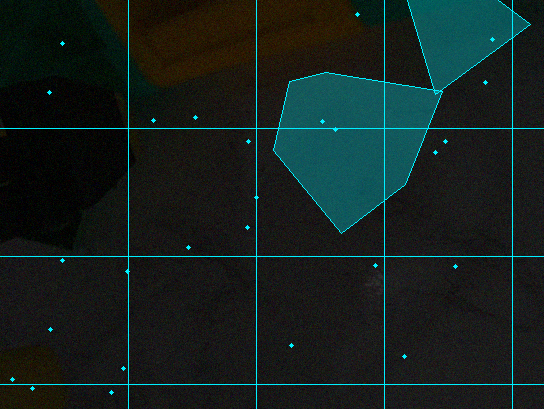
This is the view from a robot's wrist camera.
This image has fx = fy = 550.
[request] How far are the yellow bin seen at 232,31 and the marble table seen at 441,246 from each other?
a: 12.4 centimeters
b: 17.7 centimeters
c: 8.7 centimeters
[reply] a
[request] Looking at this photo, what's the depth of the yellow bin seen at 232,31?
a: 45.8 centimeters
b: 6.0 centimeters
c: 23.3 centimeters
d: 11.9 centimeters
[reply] c
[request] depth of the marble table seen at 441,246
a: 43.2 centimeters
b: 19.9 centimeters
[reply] b
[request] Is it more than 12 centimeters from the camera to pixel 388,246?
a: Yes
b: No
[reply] a
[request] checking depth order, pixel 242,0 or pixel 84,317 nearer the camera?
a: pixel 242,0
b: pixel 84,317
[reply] a
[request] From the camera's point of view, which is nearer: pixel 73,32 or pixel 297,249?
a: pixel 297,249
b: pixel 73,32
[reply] a
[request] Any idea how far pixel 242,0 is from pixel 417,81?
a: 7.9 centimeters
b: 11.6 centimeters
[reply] a
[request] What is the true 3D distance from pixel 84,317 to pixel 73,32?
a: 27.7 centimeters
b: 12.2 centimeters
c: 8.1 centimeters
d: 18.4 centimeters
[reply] d
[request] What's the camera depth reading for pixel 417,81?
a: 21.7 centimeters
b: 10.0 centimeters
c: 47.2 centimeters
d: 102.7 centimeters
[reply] a
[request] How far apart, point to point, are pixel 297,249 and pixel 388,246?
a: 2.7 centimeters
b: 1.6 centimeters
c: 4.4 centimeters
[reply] c
